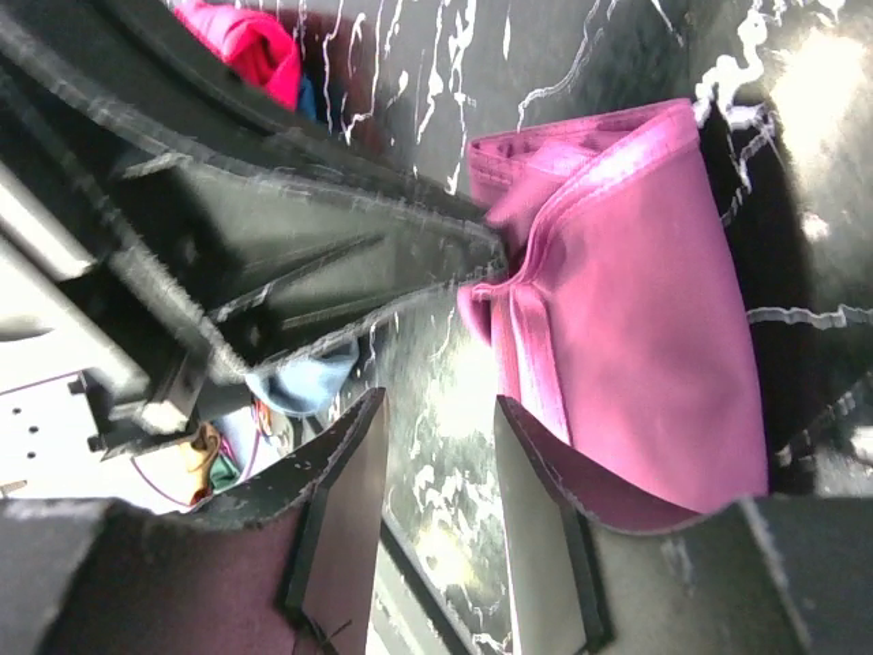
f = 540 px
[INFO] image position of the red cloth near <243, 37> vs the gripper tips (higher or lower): higher
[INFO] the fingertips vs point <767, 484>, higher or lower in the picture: higher
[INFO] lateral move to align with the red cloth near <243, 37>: 8.8 cm to the left
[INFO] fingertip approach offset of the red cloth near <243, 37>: 17.6 cm
